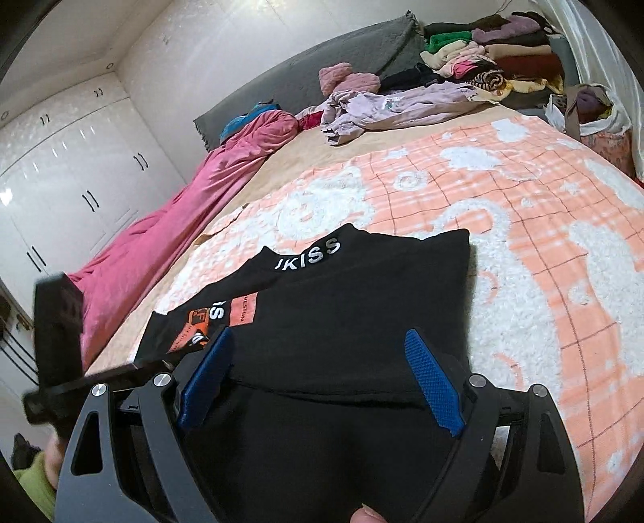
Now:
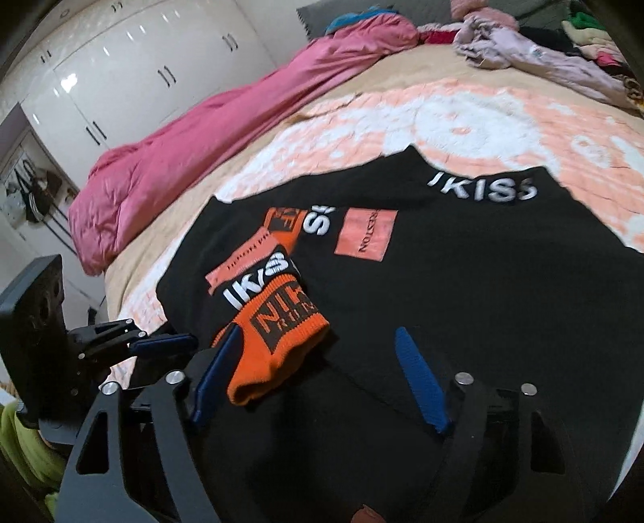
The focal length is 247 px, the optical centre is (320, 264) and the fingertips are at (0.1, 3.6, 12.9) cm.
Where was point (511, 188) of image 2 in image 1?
[319, 251]
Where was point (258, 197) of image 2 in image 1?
[183, 306]
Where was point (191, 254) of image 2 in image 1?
[148, 350]
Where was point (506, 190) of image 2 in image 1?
[317, 253]
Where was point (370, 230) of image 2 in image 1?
[244, 307]
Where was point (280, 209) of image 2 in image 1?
[196, 310]
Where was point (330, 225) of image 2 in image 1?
[224, 311]
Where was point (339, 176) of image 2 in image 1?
[228, 280]
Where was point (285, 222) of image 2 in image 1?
[200, 316]
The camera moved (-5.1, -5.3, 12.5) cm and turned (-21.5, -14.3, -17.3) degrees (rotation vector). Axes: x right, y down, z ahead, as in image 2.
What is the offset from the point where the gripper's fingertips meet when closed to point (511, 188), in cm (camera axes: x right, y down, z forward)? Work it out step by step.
Same point in image 1: (319, 251)
Lens distortion: too large to triangulate
Depth ≈ 13.7 cm
Right of the camera ≈ 14.3 cm
Down from the camera ≈ -5.6 cm
From the fingertips = (right, down, depth) - fingertips = (14.3, -5.6, 13.7) - (0.1, 3.6, 12.9) = (14.2, -9.2, 0.8) cm
Between the fingers? no
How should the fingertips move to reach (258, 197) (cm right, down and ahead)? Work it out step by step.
Same point in image 1: (183, 306)
Lens distortion: too large to triangulate
Depth ≈ 27.8 cm
Right of the camera ≈ -7.3 cm
Down from the camera ≈ -7.8 cm
From the fingertips = (right, down, depth) - fingertips = (-7.3, -7.8, 27.8) - (0.1, 3.6, 12.9) = (-7.4, -11.4, 14.9) cm
Between the fingers? no
